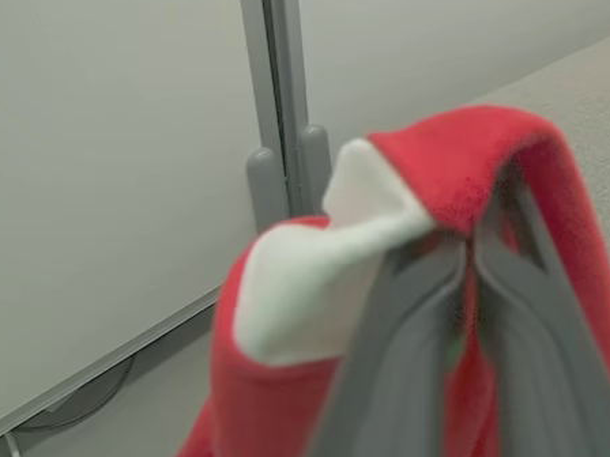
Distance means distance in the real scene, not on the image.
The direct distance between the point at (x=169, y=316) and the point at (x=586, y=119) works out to 54.4cm.
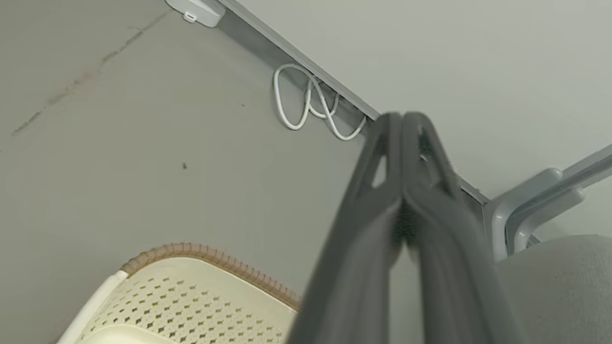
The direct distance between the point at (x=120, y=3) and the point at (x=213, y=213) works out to 35.4cm.
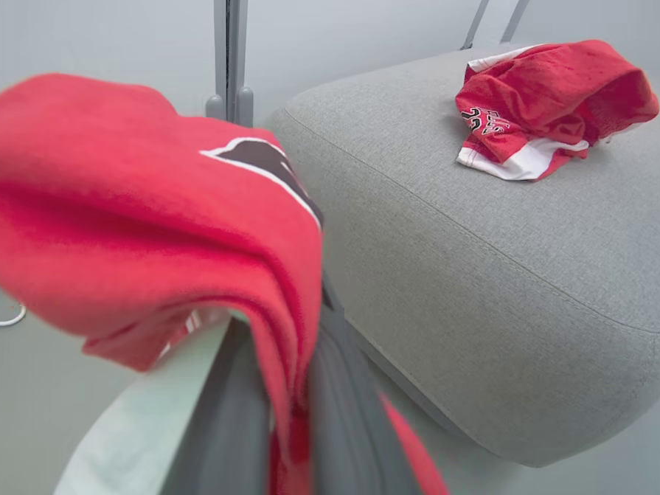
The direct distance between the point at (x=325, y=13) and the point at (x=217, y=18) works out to 28.9cm.
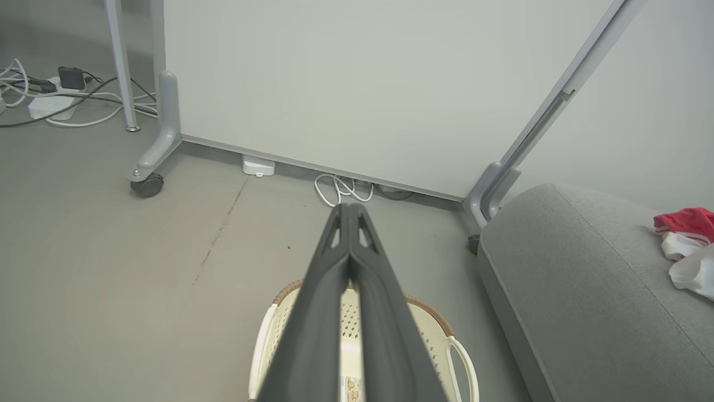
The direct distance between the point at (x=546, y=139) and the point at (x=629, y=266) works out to 51.4cm.
